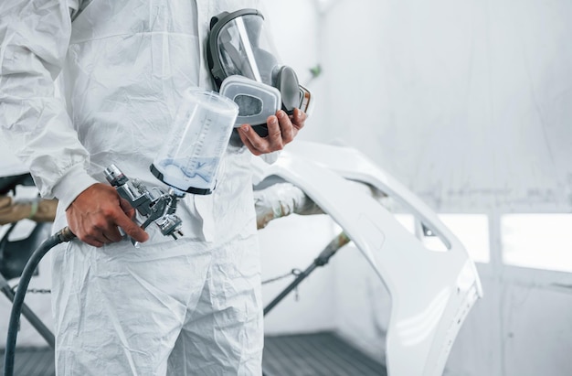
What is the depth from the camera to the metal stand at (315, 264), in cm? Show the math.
Opposite edges: (264, 315), (347, 235)
Physical size across the line of sight ≈ 41.5 cm
Size in pixels = √((347 − 264)² + (315 − 235)²) = 115 px
Focal length ≈ 450 px
Depth = focal length × physical size / size in pixels = 450 × 41.5 / 115 = 162.4 cm
